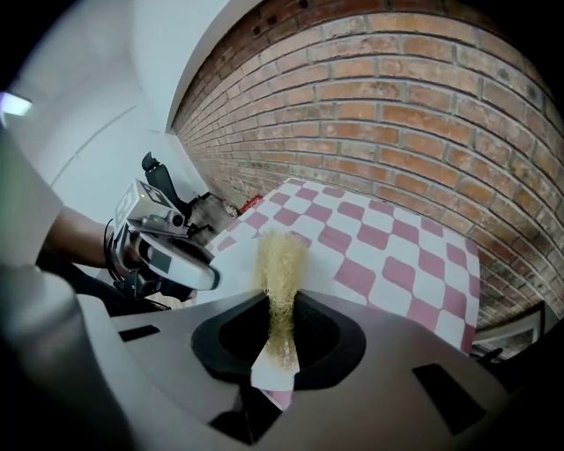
Q1. Tell me how far into the scene the point at (342, 315) sits, measured from the camera.
A1. 0.060 m

Q2. Of the point at (270, 273) and the point at (389, 201), which is a longer way from the camera?
A2. The point at (389, 201)

Q3. Could you check if the point at (166, 156) is closer to the camera than 1 m?
A3. No

